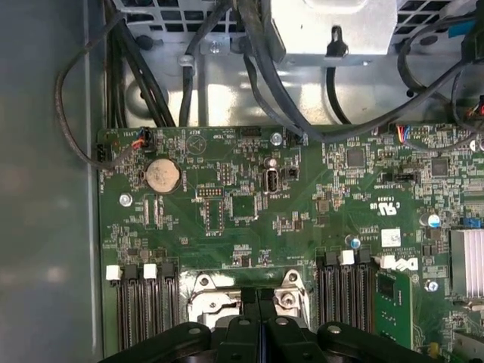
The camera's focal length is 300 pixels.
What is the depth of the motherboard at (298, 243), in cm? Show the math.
Real size: about 22.8 cm
Edge pixels: (101, 242), (467, 244)
Apparent size = sqrt((467 - 101)^2 + (244 - 242)^2) = 366 px
Distance = focal length * real size / apparent size = 300 * 22.8 / 366 = 18.7 cm
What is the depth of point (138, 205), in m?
0.184
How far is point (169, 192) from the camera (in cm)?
18.4
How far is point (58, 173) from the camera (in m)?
0.143
